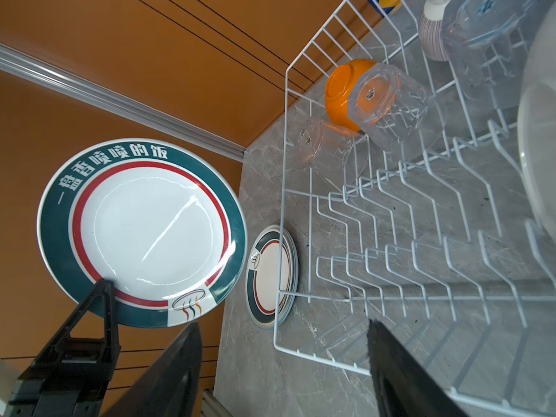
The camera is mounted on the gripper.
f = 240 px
If you cut the picture in two and binned the half with the part of the dish rack at <430, 253>, which half, left or right, did you bin?
=> right
Rotating the image by a half turn, which half holds the plate at <141, 218>, left or right?
=> right
